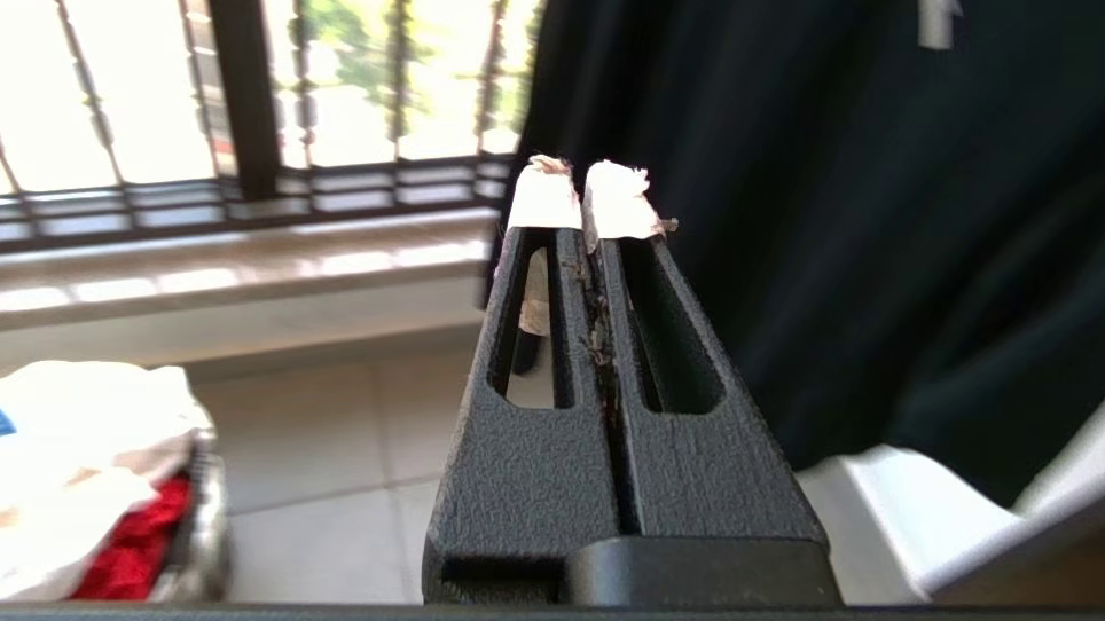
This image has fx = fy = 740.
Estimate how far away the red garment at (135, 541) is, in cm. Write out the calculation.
True size ≈ 6.4 cm
Opposite edges: (113, 528), (162, 557)
Apparent size = sqrt((162 - 113)^2 + (557 - 528)^2) = 57 px
Distance from the camera = focal length * true size / apparent size = 740 * 6.4 / 57 = 83.1 cm
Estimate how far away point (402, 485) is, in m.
1.291
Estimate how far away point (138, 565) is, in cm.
80.0
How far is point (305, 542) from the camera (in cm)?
121.0
